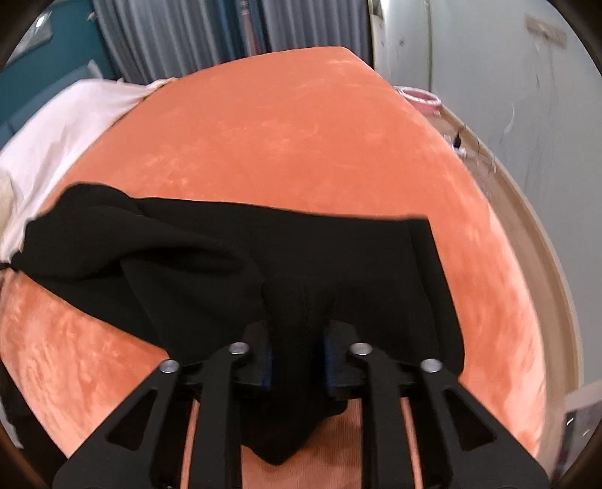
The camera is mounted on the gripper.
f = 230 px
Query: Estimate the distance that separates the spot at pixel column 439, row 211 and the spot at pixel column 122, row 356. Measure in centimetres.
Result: Around 35.3cm, point to point.
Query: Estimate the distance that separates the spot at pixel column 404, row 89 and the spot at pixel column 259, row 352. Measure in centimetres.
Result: Around 194.8cm, point to point.
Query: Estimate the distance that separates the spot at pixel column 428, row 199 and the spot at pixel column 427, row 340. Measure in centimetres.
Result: Around 15.3cm, point to point.
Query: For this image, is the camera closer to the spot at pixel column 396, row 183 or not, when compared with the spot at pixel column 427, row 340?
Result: no
